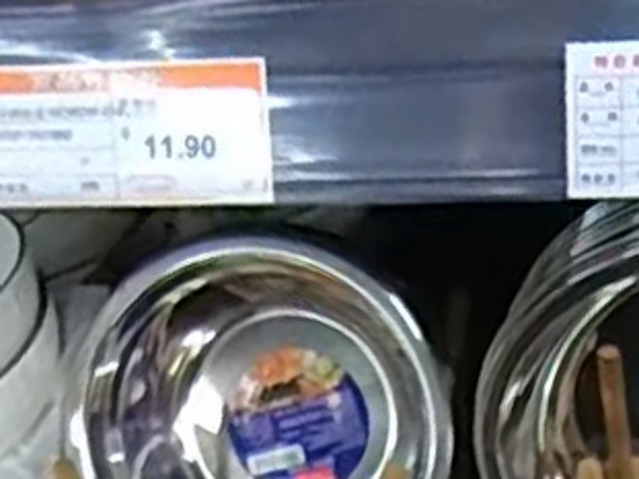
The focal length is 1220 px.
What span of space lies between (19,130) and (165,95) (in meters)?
0.045

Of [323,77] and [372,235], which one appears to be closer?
[323,77]

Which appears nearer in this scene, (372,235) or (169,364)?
(169,364)

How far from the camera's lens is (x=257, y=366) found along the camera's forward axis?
21.37 inches

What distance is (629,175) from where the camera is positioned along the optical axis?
0.989 feet

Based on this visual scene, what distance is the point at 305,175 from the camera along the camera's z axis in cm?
32.8

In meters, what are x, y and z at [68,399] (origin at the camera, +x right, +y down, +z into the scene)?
(-0.103, 0.067, 0.514)

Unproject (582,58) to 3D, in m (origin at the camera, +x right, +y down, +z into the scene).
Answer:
(0.065, -0.045, 0.300)

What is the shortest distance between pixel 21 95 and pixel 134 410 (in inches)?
8.16

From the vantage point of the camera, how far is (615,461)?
1.653 feet

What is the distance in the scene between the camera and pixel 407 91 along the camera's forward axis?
0.324 metres

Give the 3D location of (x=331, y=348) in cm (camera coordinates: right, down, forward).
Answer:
(0.5, 4.8, 53.3)

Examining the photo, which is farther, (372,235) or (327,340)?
(372,235)

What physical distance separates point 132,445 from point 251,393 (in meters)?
0.059

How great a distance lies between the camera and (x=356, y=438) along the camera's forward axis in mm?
528

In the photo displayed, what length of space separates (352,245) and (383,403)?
17.3cm

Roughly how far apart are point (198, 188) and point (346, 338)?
209 millimetres

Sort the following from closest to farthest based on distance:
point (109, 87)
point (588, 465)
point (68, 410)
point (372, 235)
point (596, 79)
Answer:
point (596, 79) < point (109, 87) < point (588, 465) < point (68, 410) < point (372, 235)

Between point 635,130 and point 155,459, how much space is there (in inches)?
11.48

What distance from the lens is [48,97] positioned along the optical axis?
344 mm

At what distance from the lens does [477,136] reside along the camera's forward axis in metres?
0.320

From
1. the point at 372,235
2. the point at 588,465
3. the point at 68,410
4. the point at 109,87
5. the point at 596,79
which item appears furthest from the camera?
the point at 372,235

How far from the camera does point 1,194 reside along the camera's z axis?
35.2cm
